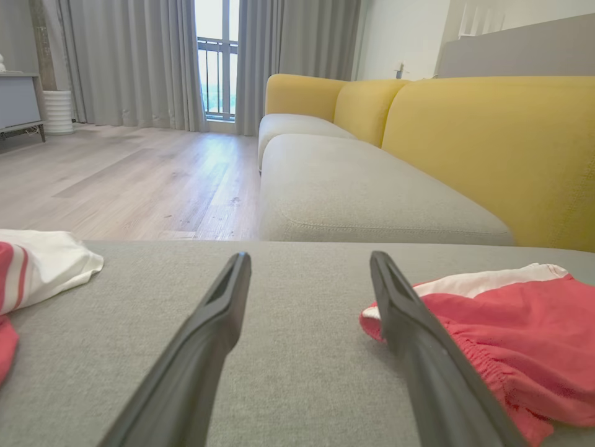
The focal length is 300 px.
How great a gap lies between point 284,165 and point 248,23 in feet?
9.908

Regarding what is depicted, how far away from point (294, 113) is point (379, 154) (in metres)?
1.720

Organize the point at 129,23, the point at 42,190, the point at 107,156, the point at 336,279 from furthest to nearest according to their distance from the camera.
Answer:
the point at 129,23, the point at 107,156, the point at 42,190, the point at 336,279

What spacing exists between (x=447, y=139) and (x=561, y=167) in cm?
45.3

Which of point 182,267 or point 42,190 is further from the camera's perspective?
point 42,190

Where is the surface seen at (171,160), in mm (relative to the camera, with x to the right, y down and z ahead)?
(-909, -456, 2242)

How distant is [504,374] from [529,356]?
42 mm

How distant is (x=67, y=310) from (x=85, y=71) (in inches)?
156.03

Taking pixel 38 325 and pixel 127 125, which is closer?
pixel 38 325

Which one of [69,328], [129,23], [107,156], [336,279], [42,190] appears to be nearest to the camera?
[69,328]

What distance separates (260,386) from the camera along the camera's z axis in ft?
0.649

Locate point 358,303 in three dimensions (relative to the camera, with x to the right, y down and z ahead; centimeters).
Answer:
(5.8, 7.6, 28.3)

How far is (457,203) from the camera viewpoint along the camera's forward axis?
2.362 feet

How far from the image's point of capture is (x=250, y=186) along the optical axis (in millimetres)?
1883

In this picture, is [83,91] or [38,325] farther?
[83,91]

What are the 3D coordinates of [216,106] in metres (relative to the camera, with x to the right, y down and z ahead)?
(-0.946, -1.372, 3.636)

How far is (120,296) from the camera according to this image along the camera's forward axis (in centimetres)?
27.5

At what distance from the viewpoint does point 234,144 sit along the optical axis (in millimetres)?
3014

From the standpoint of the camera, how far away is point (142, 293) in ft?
0.919

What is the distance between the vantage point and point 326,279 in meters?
0.322

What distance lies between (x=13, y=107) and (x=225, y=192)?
171.7 centimetres

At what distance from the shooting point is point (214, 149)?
270.8 centimetres

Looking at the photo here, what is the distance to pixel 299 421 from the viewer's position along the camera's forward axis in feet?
0.584
